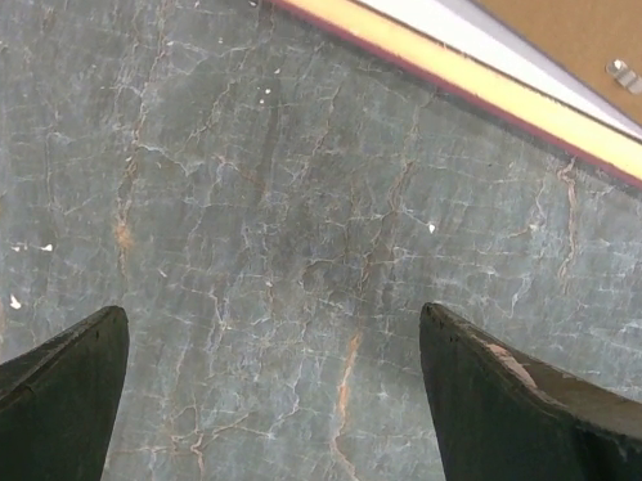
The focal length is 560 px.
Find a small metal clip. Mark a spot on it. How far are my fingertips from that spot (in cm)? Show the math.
Where the fingertips would meet: at (270, 318), depth ≈ 14.9 cm
Small metal clip: at (623, 73), depth ≈ 29.9 cm
Forward = object depth - fingertip depth = 29.9 - 14.9 = 15.0 cm
Right of the fingertips ≈ 19.0 cm
Down from the fingertips ≈ -11.4 cm
Distance = √(forward² + right² + down²) = √(15.0² + 19.0² + (-11.4)²) = 26.8 cm
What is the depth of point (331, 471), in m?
0.36
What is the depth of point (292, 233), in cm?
35.3
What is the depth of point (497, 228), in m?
0.33
